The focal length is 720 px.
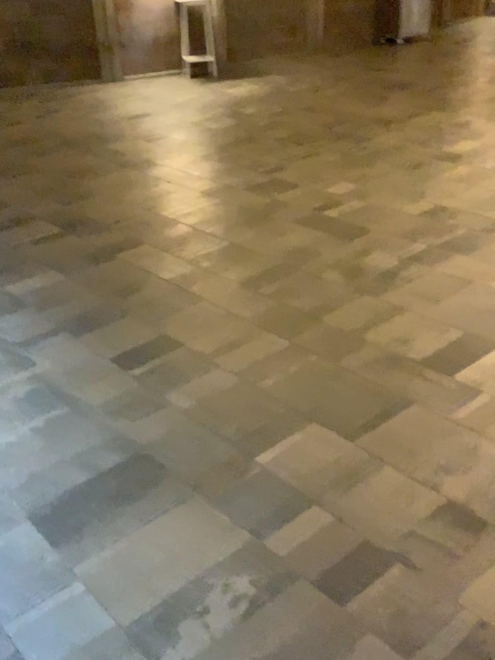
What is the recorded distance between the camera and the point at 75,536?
279 centimetres

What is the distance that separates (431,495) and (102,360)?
195 centimetres

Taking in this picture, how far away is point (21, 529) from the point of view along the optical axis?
2.84 m

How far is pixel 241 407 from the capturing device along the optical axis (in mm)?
3523

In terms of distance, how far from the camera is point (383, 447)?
3200 millimetres

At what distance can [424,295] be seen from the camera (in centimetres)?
449

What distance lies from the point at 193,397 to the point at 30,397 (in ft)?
2.78

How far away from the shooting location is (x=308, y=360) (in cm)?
389

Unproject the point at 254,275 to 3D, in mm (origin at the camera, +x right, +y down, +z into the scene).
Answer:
(49, -372, 4863)

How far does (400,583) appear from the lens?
253cm

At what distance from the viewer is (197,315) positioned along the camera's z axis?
439cm

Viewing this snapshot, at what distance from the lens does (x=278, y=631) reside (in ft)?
7.80

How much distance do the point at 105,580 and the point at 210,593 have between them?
1.29 ft

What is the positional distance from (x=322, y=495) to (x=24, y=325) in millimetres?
2314

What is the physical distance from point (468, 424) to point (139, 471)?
1.51 meters

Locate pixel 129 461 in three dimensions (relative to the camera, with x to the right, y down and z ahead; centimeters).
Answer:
(-53, 59, 319)

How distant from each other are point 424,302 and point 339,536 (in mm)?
2055

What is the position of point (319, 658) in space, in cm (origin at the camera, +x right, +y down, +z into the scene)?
(23, 104, 228)
